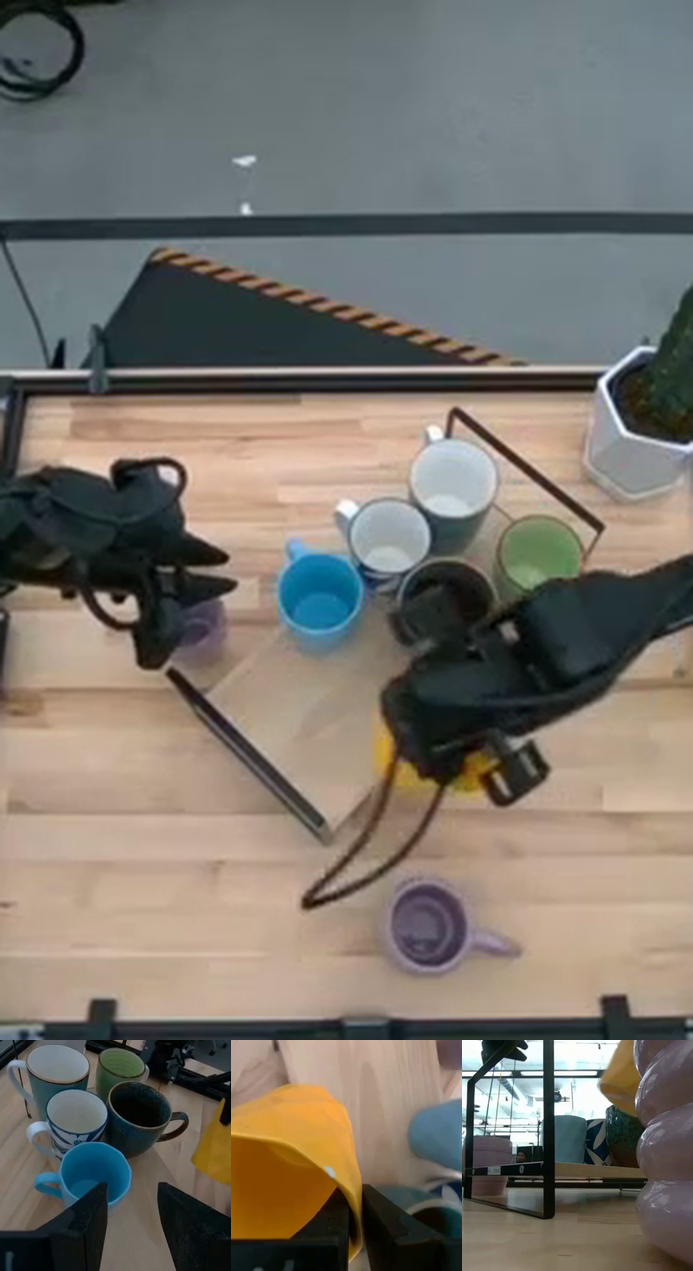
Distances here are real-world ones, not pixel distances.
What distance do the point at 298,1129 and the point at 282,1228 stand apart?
0.064m

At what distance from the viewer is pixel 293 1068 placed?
0.235m

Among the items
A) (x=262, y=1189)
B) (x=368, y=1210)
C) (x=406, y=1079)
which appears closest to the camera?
(x=368, y=1210)

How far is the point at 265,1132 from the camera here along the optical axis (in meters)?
0.077

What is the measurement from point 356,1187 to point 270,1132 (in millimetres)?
40

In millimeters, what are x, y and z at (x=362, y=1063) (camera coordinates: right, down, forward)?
(19, -110, 261)

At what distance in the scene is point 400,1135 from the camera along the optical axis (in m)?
0.291

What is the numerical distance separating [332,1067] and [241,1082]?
0.112 meters

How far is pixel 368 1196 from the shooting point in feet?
0.297

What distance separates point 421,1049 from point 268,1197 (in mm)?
263

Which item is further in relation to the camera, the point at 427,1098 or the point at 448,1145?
the point at 427,1098

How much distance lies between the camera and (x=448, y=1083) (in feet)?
1.158

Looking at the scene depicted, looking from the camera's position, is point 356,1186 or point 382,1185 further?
point 382,1185

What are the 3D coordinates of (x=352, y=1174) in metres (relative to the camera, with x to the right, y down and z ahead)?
(0.003, 0.008, 0.096)

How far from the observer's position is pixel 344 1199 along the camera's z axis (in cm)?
8.7

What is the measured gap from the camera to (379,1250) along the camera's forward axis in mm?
76

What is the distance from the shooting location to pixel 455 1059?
0.305m

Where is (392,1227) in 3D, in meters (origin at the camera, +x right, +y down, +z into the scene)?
(0.014, 0.022, 0.066)

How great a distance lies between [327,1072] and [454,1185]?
0.193 meters

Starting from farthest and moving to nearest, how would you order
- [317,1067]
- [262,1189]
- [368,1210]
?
[317,1067], [262,1189], [368,1210]

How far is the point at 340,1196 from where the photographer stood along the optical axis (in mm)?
89

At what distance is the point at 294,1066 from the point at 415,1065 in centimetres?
15.4

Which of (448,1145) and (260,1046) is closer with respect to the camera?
(448,1145)
